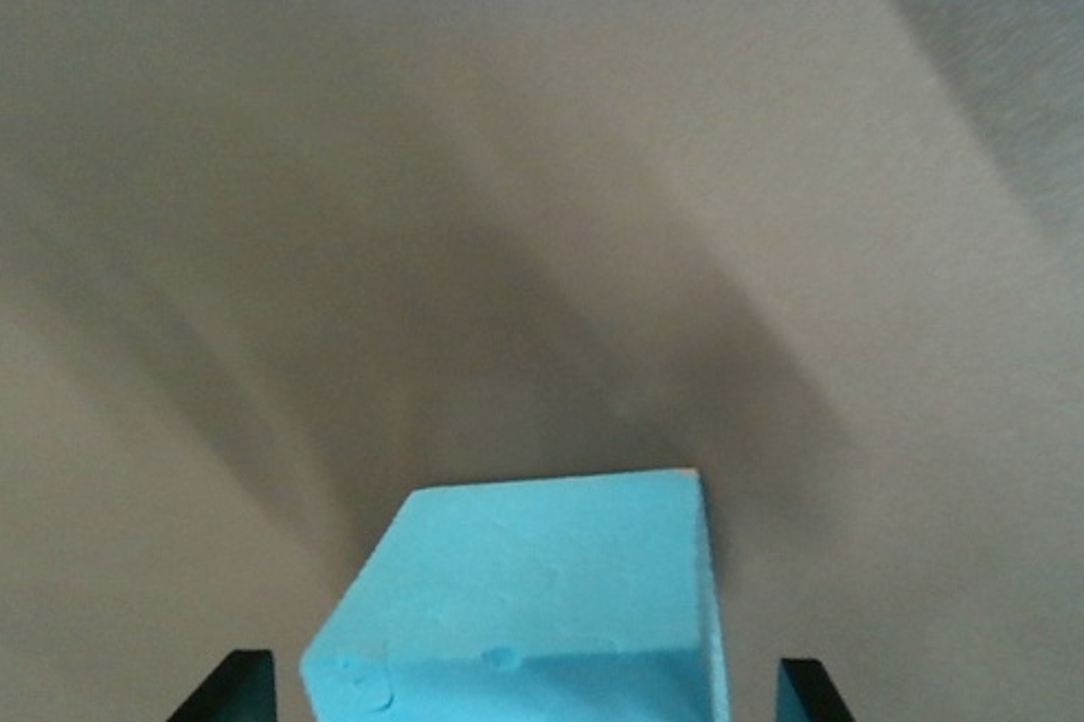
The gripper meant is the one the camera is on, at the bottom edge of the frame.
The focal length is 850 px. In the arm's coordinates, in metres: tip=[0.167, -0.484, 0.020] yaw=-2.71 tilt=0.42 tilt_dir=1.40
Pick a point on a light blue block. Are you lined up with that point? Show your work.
Light blue block: at (514, 677)
Going straight down, the gripper lands at: (528, 699)
Gap right in the picture ≈ 0.009 m
Gap up in the picture ≈ 0.038 m
Picture right, in the arm's axes = (cos(yaw), sin(yaw)) = (cos(-2.71), sin(-2.71)) = (-0.908, -0.418)
Picture up, in the arm's axes = (-sin(yaw), cos(yaw)) = (0.418, -0.908)
Move = gap right × picture right + gap up × picture up = 0.009 × (-0.908, -0.418) + 0.038 × (0.418, -0.908) = (0.008, -0.038) m
New position = tip + move = (0.167, -0.484) + (0.008, -0.038) = (0.175, -0.522) m
Length of the move = √(0.008² + (-0.038)²) = 0.039 m
Lined up (within 0.02 m)? 0.039 ≥ 0.02, so no
